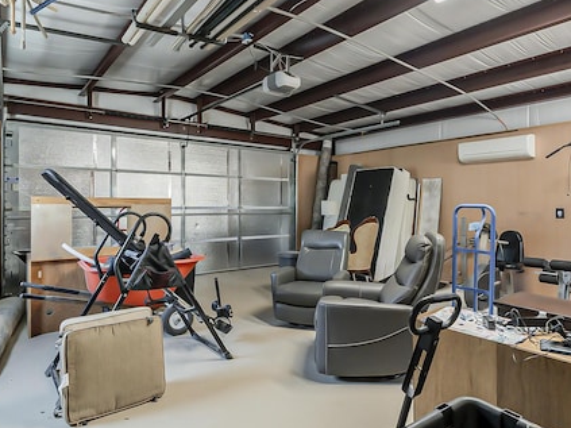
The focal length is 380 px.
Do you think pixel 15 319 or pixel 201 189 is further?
pixel 201 189

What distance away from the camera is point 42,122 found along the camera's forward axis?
5928mm

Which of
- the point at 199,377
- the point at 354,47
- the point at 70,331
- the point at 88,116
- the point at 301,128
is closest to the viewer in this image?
the point at 70,331

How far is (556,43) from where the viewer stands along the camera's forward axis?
371 centimetres

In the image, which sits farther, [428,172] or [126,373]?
[428,172]

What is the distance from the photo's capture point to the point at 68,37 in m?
4.29

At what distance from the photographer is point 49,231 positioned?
407 cm

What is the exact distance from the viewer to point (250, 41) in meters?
3.82

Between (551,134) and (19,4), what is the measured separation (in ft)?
20.5

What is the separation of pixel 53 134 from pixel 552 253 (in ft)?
24.1

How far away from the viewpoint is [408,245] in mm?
3180

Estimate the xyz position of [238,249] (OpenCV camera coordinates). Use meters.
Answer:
(-0.88, 0.68, 7.68)

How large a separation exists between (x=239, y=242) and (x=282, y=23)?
15.8 ft

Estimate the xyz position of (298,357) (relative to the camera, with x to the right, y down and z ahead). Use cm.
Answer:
(14, 124, 336)

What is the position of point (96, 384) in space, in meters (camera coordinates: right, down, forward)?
(-1.13, 1.03, 2.49)

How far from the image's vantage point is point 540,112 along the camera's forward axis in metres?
5.11

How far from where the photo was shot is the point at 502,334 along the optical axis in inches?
66.6

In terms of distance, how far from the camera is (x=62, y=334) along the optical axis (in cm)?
247

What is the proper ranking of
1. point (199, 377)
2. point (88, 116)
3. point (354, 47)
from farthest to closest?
point (88, 116), point (354, 47), point (199, 377)

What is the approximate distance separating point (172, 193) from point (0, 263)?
8.15 feet

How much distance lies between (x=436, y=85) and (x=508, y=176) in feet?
5.77

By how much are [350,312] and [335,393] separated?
56cm

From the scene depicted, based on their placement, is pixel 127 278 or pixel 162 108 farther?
pixel 162 108
